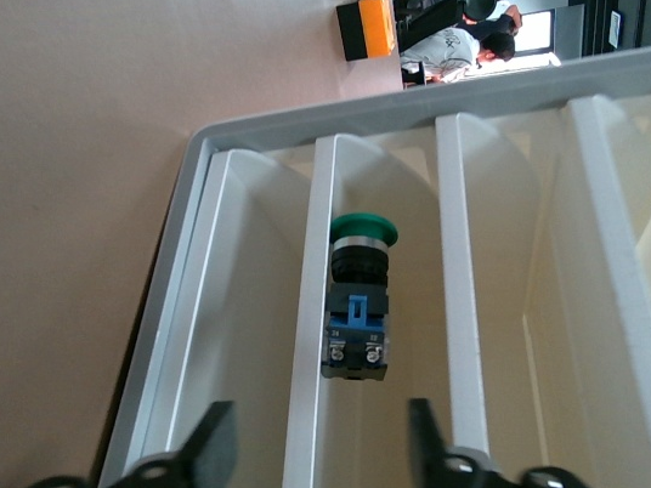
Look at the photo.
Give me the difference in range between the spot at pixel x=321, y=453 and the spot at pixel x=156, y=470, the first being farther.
Estimated 0.074 m.
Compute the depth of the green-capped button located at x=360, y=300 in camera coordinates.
I'd estimate 0.214 m.
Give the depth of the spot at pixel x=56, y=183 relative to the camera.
Roughly 0.190 m.
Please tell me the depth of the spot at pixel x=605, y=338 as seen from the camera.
Its depth is about 0.196 m.
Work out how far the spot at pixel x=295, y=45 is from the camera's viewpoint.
0.474 m, roughly.
